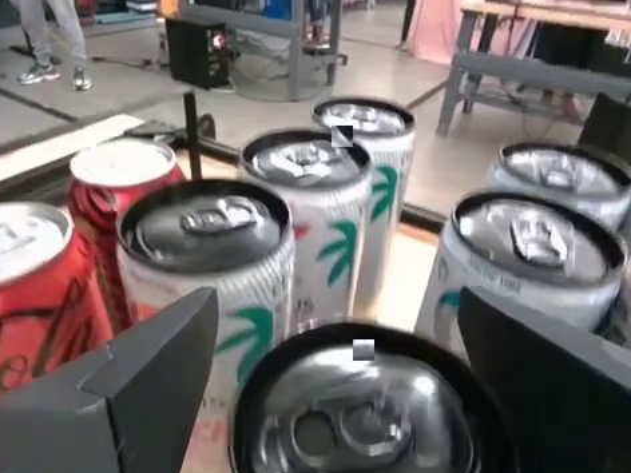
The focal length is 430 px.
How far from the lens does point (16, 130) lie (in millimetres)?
2340

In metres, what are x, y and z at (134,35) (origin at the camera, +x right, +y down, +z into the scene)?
(-1.750, -1.944, 4.135)

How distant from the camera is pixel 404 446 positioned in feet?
0.272

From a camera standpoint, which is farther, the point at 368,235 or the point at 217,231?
the point at 368,235

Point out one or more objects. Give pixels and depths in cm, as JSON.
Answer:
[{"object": "silver can", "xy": [358, 406], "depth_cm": 8.9}]

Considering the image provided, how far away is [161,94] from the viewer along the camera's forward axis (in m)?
3.067

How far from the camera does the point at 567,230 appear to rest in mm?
148

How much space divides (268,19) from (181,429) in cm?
332.1

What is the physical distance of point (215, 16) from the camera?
307.7cm

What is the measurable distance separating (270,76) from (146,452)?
358.3 centimetres

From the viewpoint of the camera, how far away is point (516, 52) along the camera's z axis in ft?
8.750

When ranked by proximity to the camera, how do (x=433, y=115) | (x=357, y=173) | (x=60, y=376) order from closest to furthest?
(x=60, y=376) < (x=357, y=173) < (x=433, y=115)

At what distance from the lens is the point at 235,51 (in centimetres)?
328.8

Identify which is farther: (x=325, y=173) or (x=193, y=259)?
(x=325, y=173)

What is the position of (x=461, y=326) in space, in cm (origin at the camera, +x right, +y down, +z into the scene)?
(3.7, 2.3, 10.9)

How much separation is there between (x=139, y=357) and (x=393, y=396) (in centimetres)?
5.2

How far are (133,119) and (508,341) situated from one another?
2.335ft

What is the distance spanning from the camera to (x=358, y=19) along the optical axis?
5168mm
